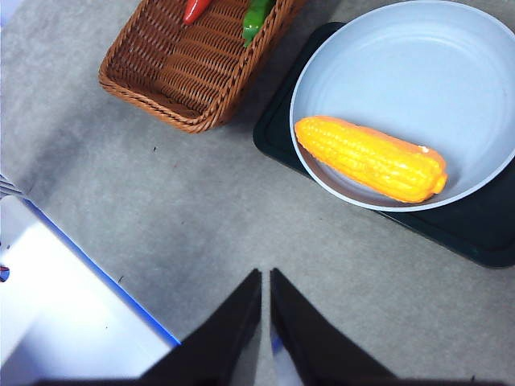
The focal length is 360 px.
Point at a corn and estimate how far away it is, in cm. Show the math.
Location: (370, 158)
Edges: (295, 134), (444, 185)
Size in the image = √((444 − 295)² + (185 − 134)²) = 157 px
Real size ≈ 13.2 cm
Depth = focal length × real size / size in the image = 360 × 13.2 / 157 = 30.3 cm
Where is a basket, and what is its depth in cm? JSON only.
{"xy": [189, 72], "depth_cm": 44.7}
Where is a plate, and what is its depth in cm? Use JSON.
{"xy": [418, 72], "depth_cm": 34.3}
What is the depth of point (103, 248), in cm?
43.0
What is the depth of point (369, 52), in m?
0.364
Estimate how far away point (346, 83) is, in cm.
36.7
